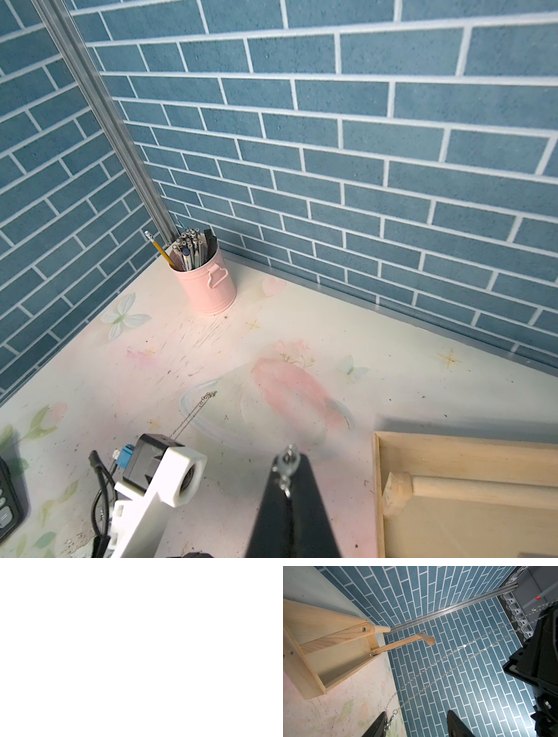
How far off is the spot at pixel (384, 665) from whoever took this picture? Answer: From where the picture was taken, the spot at pixel (384, 665) is about 52.6 cm away.
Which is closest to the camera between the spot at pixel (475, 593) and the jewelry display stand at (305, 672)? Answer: Of the spot at pixel (475, 593) and the jewelry display stand at (305, 672), the camera is closer to the jewelry display stand at (305, 672).
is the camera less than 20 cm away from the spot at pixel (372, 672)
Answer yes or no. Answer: No.
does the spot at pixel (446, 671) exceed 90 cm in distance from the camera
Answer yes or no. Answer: No.
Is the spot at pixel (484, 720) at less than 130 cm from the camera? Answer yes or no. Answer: Yes.
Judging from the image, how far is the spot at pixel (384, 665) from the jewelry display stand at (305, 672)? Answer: The jewelry display stand at (305, 672) lies at a distance from the spot at pixel (384, 665) of about 37.5 cm.
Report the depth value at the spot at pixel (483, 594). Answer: The spot at pixel (483, 594) appears at a camera distance of 64.1 cm.
